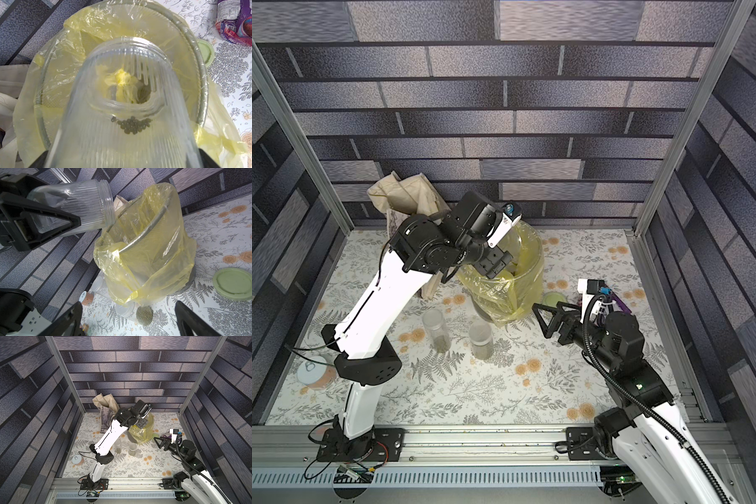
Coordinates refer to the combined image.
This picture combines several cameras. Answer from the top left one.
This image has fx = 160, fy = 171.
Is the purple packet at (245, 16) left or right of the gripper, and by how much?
right 294 millimeters

